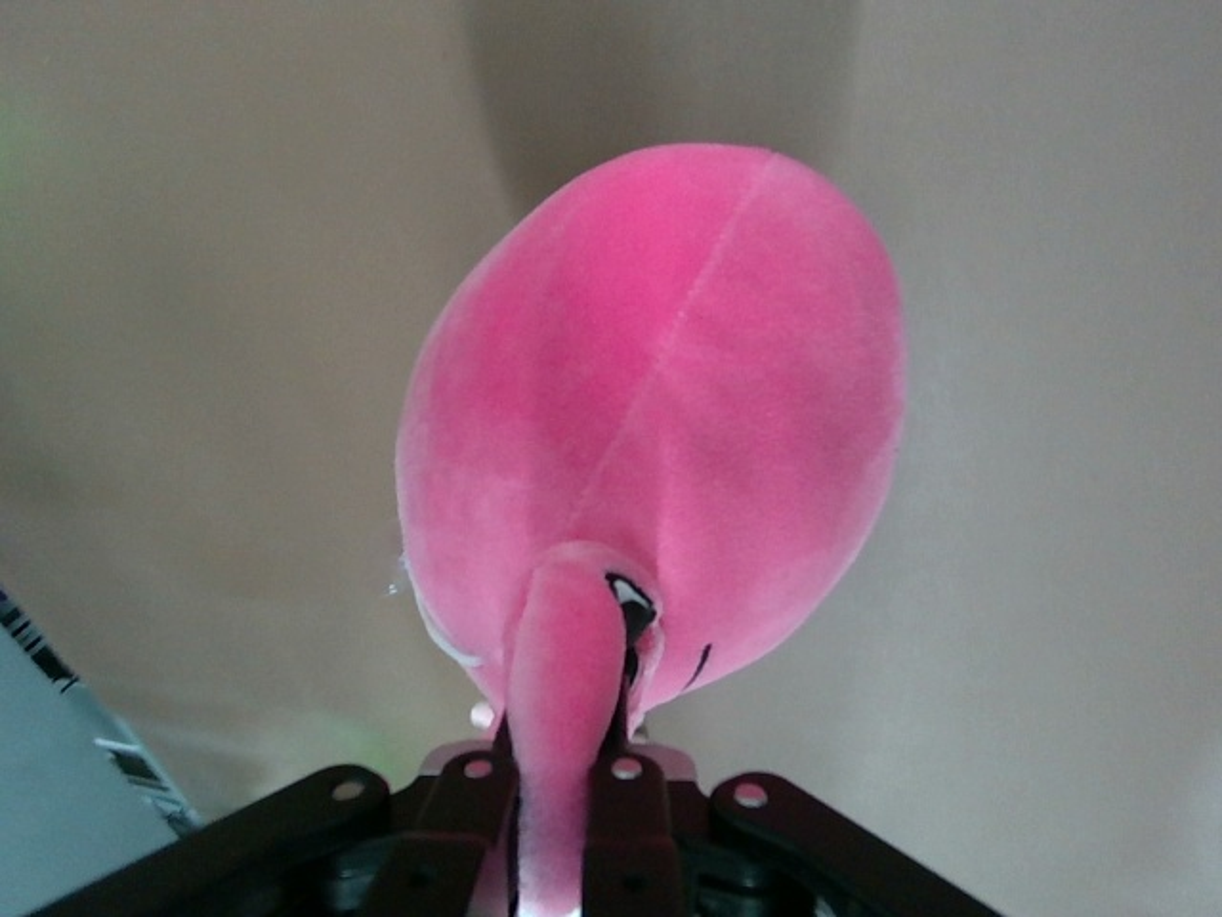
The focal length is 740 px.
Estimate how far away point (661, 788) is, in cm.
11.6
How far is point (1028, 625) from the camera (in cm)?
43.9
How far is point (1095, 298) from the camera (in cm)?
32.2
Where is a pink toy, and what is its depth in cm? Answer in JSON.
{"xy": [655, 396], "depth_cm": 16.7}
